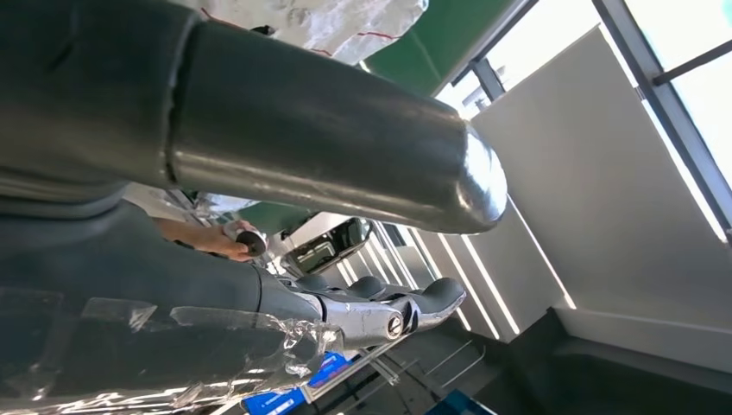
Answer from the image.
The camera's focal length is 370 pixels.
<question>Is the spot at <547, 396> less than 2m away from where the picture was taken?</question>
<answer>no</answer>
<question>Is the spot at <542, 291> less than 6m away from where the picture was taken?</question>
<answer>yes</answer>
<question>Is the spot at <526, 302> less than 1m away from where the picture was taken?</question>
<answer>no</answer>
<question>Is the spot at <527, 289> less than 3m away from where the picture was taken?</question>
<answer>yes</answer>
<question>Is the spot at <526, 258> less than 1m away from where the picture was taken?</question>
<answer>no</answer>
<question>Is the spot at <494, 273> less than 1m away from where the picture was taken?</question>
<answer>no</answer>
